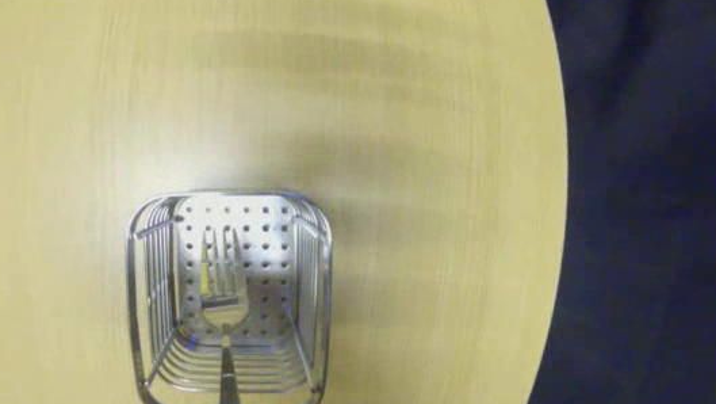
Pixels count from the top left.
Q: Where along the depth axis is the pale wood-grain table located at (129, 95), counting from the camera (centimeters)? A rough figure will do. Write numbers in words.
A: twenty-four centimetres
Q: Where along the depth axis is the spot at (248, 35), counting from the camera (centimeters)? A rough figure will do. Write numbers in words.
A: twenty-six centimetres
Q: Where along the depth axis is the spot at (23, 189), counting from the camera (centimeters)? A rough figure will do. Write numbers in words.
A: twenty-two centimetres
Q: Where along the depth axis is the spot at (218, 56), counting from the camera (centimeters)? A rough figure will do. Write numbers in words.
A: twenty-five centimetres
